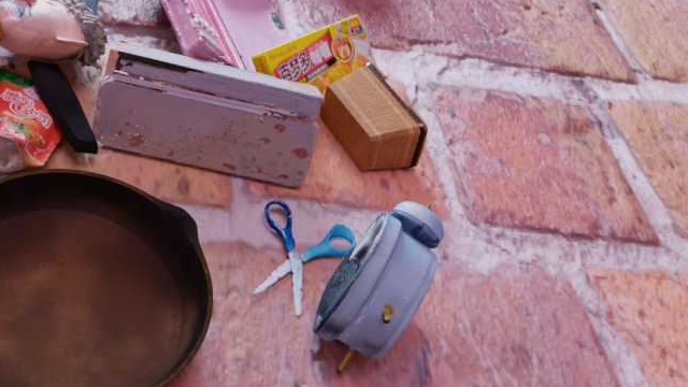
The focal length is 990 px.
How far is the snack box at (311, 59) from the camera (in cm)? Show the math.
Edge pixels: (255, 69), (363, 26)
Real span ≈ 12.7 cm
Span in the image = sqrt((363 - 255)^2 + (69 - 26)^2) = 116 px
Depth = focal length * real span / span in the image = 990 * 12.7 / 116 = 108.4 cm
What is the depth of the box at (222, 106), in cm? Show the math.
Edge pixels: (98, 91), (317, 138)
Real span ≈ 22.2 cm
Span in the image = sqrt((317 - 98)^2 + (138 - 91)^2) = 224 px
Depth = focal length * real span / span in the image = 990 * 22.2 / 224 = 98.1 cm
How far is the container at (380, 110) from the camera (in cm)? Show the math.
Edge pixels: (341, 78), (410, 167)
Real span ≈ 11.8 cm
Span in the image = sqrt((410 - 341)^2 + (167 - 78)^2) = 113 px
Depth = focal length * real span / span in the image = 990 * 11.8 / 113 = 103.4 cm
